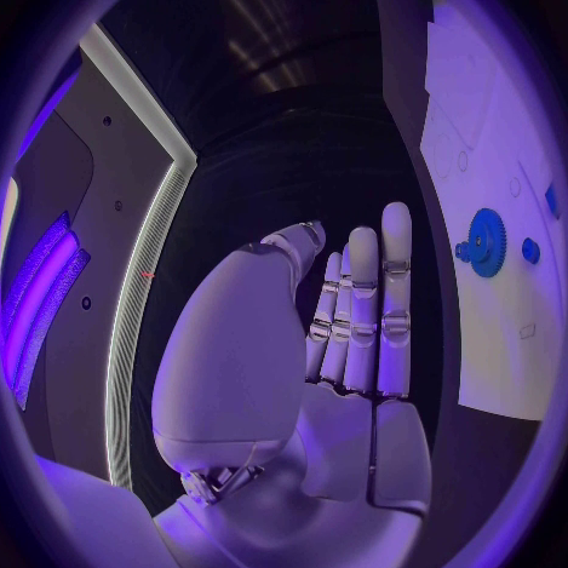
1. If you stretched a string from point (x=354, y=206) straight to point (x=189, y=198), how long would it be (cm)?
Roughly 133.9 cm.
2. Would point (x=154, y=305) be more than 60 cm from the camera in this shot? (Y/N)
Y
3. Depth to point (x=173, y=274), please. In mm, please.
1019 mm or so.
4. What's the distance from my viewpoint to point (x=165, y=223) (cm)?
About 121.9 cm.
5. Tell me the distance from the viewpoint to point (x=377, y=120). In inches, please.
30.1 in or so.
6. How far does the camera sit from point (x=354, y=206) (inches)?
I'd say 26.7 in.
